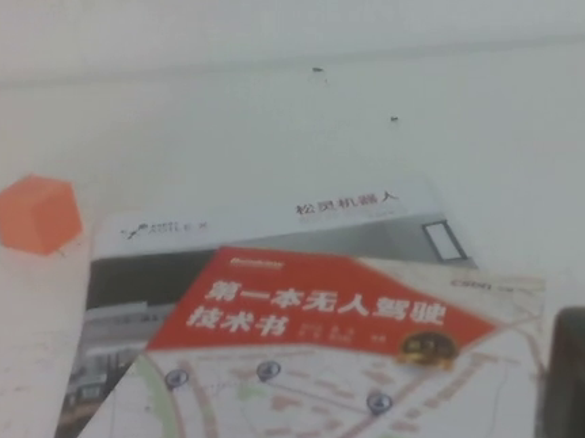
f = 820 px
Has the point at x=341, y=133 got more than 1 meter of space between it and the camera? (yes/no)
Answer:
No
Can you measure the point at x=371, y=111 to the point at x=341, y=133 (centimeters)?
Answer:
Roughly 4.3 centimeters in a straight line.
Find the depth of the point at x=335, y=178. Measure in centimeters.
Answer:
It's about 52.3 centimeters away.
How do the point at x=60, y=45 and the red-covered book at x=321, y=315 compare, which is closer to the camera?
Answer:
The red-covered book at x=321, y=315 sits closer.
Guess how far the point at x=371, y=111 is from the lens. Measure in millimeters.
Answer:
614 millimeters from the camera.
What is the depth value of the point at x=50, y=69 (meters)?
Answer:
Looks like 0.732 meters.
